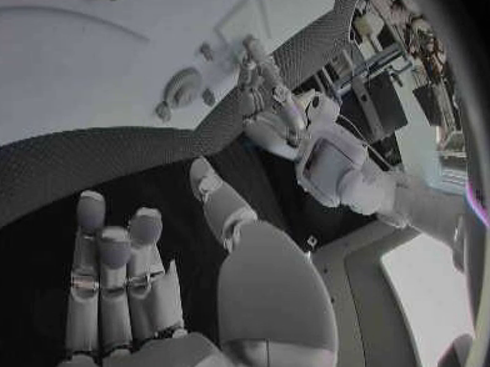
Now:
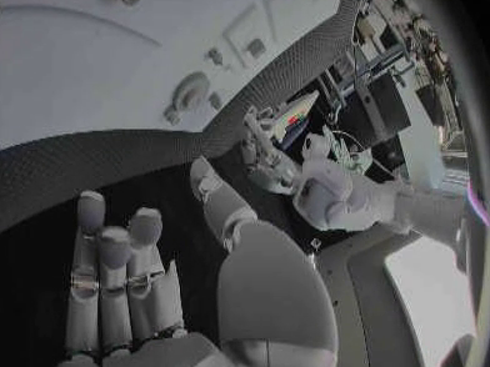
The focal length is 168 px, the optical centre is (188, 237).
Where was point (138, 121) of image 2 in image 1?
[129, 118]
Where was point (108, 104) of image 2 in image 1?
[97, 101]
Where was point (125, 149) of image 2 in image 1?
[117, 146]
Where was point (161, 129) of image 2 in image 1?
[153, 126]
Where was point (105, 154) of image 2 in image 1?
[97, 151]
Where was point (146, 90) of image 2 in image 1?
[137, 87]
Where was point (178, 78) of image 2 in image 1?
[169, 74]
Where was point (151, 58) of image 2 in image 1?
[140, 54]
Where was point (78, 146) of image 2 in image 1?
[69, 144]
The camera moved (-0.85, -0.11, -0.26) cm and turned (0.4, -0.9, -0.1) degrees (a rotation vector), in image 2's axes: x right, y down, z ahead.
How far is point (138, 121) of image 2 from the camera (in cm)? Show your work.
Match in image 1: (129, 118)
Lens distortion: too large to triangulate
Depth ~ 21.2 cm
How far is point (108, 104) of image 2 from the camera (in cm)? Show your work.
Match in image 1: (97, 101)
Lens distortion: too large to triangulate
Depth ~ 15.0 cm
